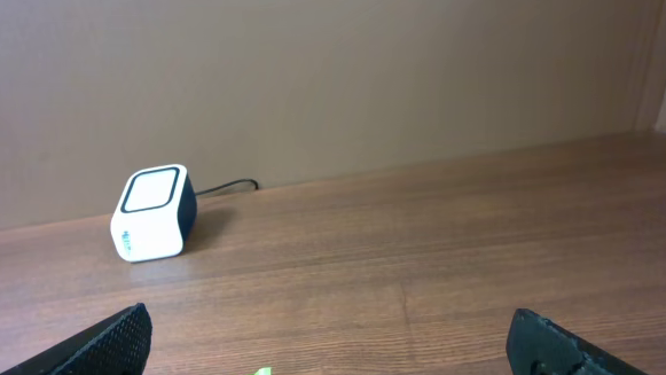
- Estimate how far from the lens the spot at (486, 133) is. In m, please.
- 0.597 meters
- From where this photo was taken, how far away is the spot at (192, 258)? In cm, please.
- 47.1 centimeters
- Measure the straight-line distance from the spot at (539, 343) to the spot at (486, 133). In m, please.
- 0.566 meters
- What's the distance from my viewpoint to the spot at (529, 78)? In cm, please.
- 55.9 centimeters
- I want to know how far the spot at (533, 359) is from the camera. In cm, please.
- 8.3 centimeters
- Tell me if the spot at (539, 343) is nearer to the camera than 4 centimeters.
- no
